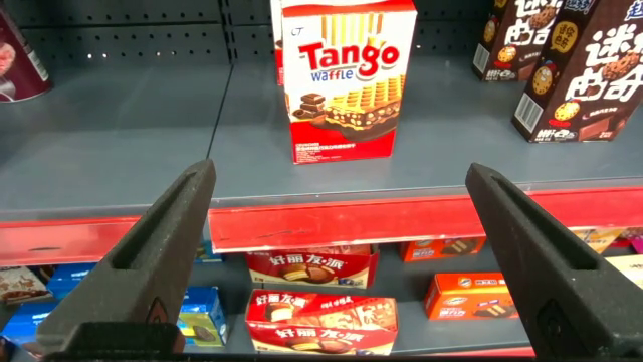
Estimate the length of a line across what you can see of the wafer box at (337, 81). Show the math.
Physical size ≈ 9.9 cm
Edges: (283, 81), (405, 81)
Size in the image = 405 − 283 = 122 px
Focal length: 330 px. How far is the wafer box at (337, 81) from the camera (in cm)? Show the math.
Depth = focal length × physical size / size in the image = 330 × 9.9 / 122 = 26.8 cm
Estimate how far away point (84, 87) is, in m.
0.42
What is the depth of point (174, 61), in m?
0.46
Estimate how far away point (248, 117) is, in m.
0.37
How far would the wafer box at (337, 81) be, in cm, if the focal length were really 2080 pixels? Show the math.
Depth = focal length × physical size / size in the image = 2080 × 9.9 / 122 = 168.8 cm
